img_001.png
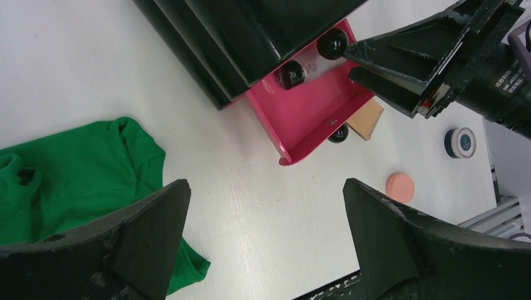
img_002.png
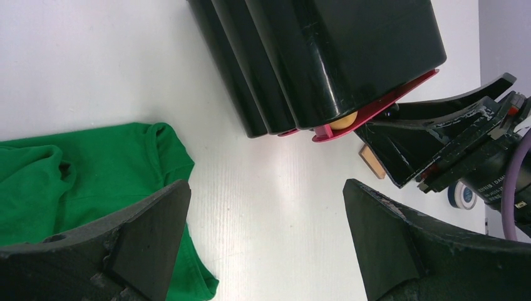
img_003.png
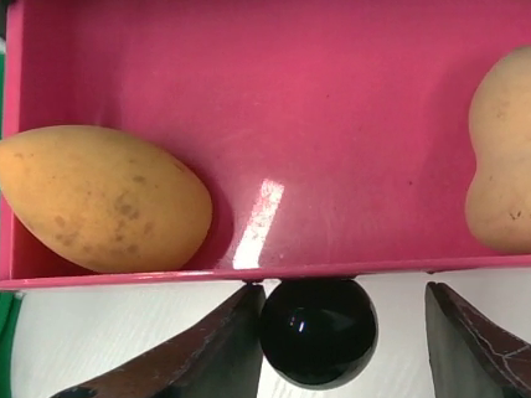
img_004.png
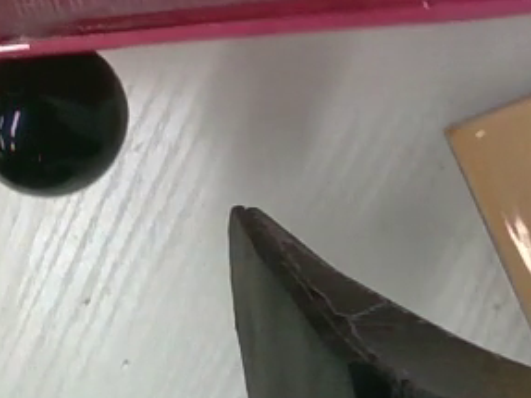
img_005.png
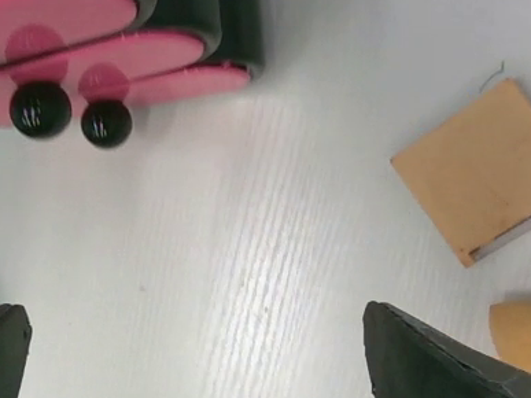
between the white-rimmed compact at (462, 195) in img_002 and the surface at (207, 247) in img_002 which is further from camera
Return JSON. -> {"result": "white-rimmed compact at (462, 195) in img_002"}
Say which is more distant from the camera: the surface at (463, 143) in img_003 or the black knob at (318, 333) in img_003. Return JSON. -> {"result": "surface at (463, 143) in img_003"}
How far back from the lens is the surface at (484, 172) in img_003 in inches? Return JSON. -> {"result_in": 5.0}
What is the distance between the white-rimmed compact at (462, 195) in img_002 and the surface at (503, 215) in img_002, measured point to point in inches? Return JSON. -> {"result_in": 16.7}
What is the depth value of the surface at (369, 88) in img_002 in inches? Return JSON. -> {"result_in": 8.8}
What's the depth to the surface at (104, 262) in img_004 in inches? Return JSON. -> {"result_in": 9.0}
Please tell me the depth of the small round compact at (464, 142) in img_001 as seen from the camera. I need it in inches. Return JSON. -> {"result_in": 21.5}
